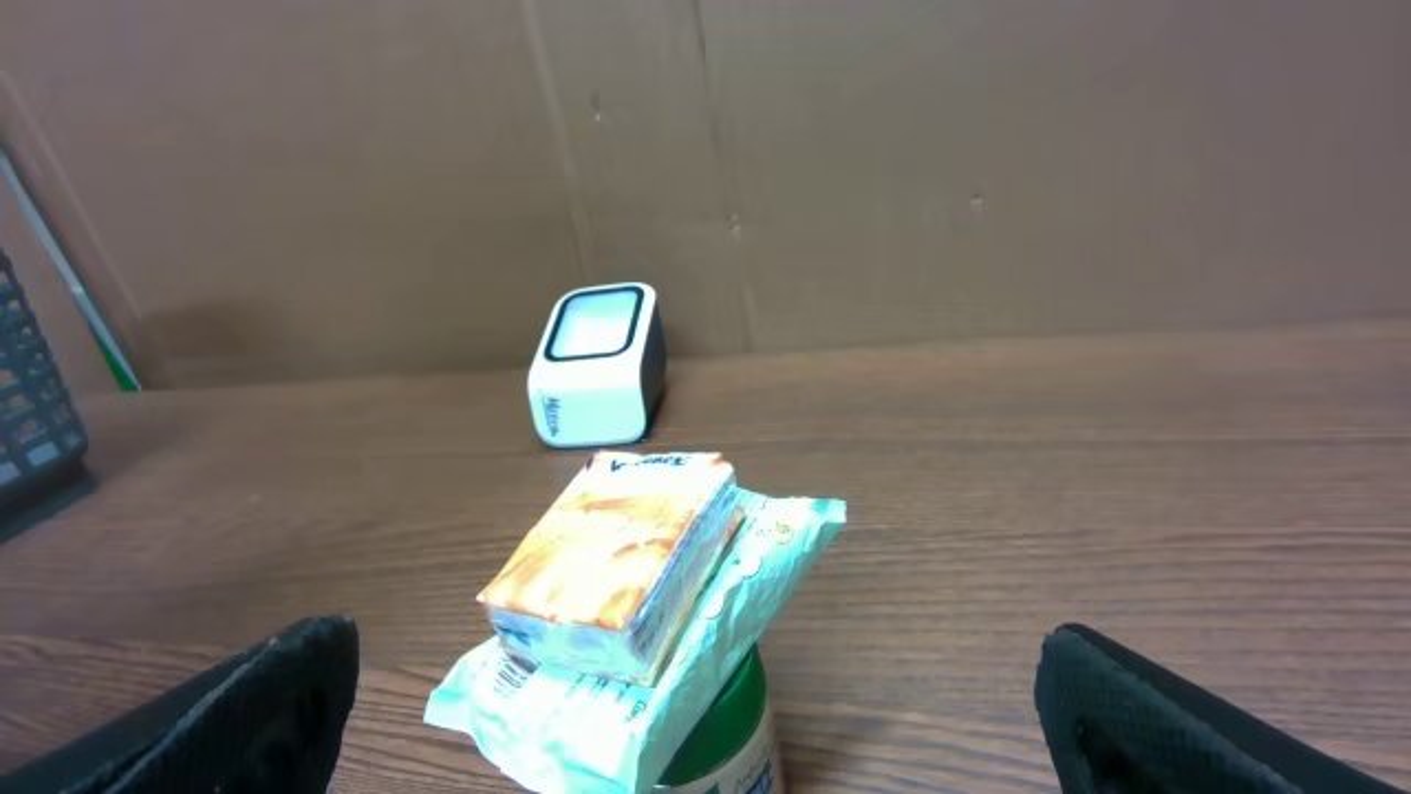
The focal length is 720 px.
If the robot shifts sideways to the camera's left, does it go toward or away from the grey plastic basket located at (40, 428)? toward
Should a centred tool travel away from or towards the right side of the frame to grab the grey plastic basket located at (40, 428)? away from
